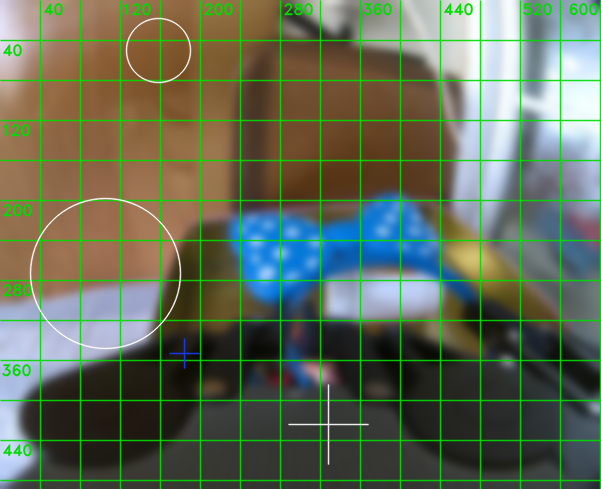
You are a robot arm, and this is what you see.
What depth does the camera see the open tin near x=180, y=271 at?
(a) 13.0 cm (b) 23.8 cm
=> b
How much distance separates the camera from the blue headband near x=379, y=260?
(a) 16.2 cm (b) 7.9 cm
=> a
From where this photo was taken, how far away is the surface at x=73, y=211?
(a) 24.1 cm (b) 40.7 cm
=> a
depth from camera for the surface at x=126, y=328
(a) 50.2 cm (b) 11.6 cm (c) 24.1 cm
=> c
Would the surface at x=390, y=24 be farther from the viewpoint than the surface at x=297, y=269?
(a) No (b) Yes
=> b
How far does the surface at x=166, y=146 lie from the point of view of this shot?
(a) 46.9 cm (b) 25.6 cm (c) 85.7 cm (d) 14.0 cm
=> b
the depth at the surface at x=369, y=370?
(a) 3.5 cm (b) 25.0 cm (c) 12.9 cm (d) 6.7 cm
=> d
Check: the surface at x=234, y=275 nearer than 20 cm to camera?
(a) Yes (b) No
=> b
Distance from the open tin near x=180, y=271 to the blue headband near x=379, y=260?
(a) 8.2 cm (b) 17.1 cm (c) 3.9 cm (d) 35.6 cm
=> b
